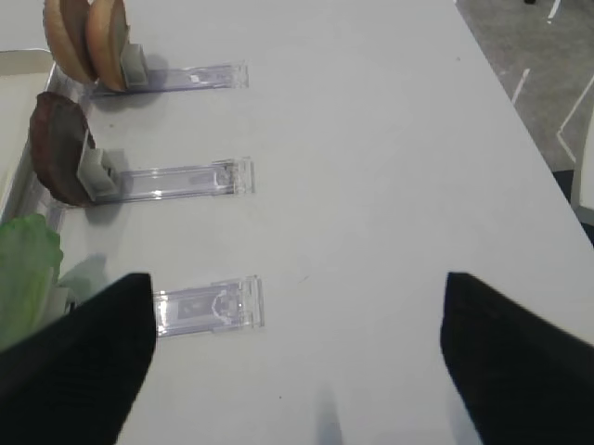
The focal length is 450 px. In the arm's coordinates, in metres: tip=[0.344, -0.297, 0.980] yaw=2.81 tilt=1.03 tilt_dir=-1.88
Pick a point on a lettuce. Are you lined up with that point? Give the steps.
Lettuce: pixel (28, 279)
Where the gripper would land if lowered straight down: below the picture
Error right in the picture ≈ -0.173 m
Error up in the picture ≈ 0.083 m
Picture right, in the arm's axes = (cos(yaw), sin(yaw)) = (cos(2.81), sin(2.81)) = (-0.946, 0.326)
Picture up, in the arm's axes = (-sin(yaw), cos(yaw)) = (-0.326, -0.946)
Move = error right × picture right + error up × picture up = -0.173 × (-0.946, 0.326) + 0.083 × (-0.326, -0.946) = (0.137, -0.135) m
New position = tip + move = (0.344, -0.297) + (0.137, -0.135) = (0.481, -0.432) m
Distance to move = √(0.137² + (-0.135)²) = 0.192 m
Lined up (within 0.02 m)? 0.192 ≥ 0.02, so no
